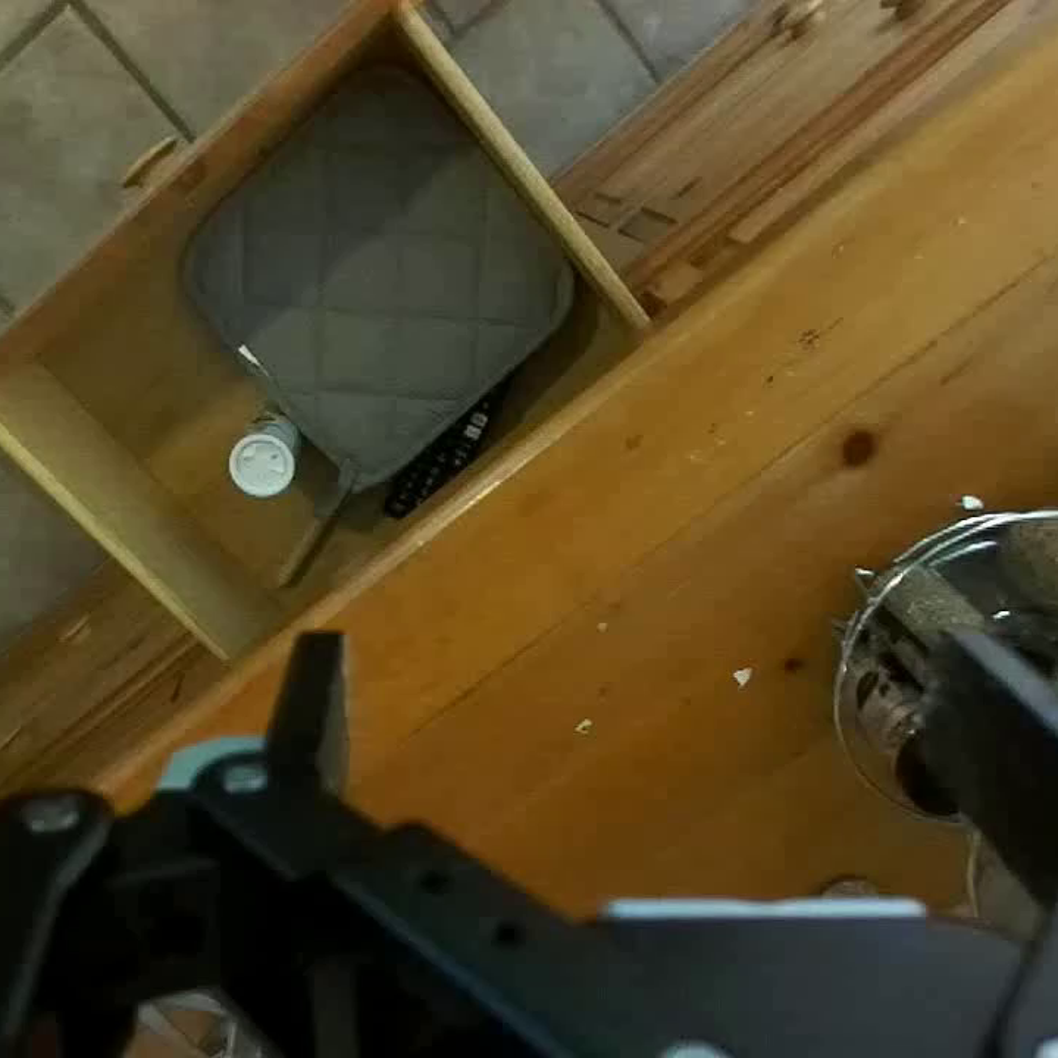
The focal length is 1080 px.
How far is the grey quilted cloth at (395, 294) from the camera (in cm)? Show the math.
True span ≈ 20.2 cm
Edges: (275, 155), (481, 395)
Span in the image = √((481 - 275)² + (395 - 155)²) = 316 px
Distance = focal length × true span / span in the image = 1080 × 20.2 / 316 = 69.0 cm
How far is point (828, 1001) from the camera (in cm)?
8.6
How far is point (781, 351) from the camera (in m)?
0.507
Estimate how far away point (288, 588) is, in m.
0.796
